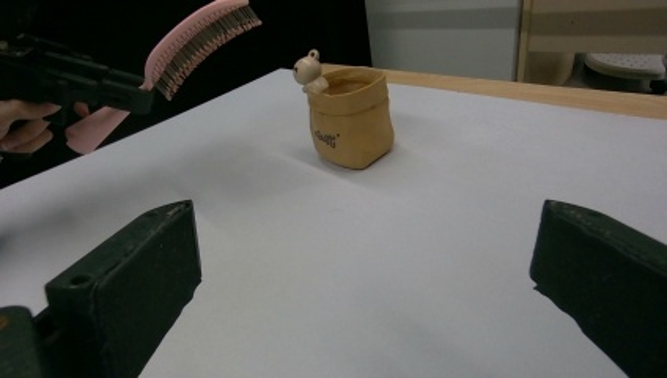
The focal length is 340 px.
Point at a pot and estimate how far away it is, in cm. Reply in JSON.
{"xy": [351, 118], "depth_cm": 29.7}
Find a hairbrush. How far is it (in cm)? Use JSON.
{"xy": [200, 40], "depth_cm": 30.4}
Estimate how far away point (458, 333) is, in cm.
17.9
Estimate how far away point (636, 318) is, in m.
0.07
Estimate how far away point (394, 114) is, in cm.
41.5
